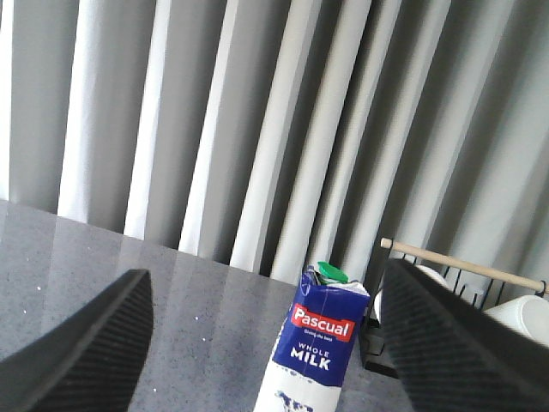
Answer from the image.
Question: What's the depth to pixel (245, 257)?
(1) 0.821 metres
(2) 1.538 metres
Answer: 1

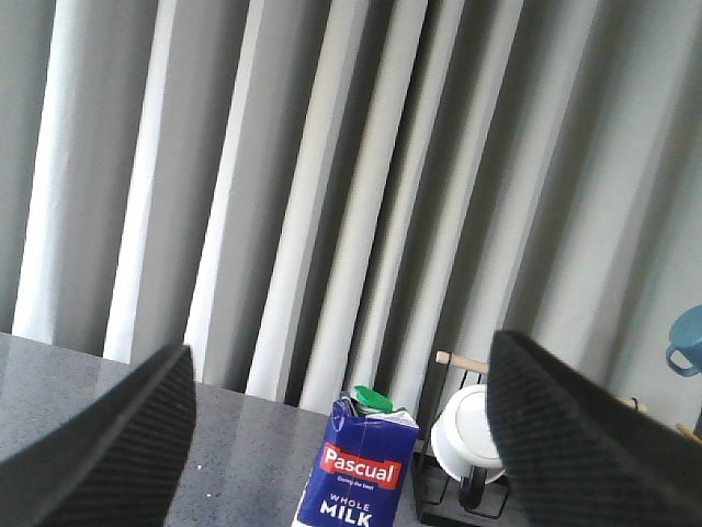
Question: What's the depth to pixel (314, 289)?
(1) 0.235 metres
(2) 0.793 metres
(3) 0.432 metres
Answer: 2

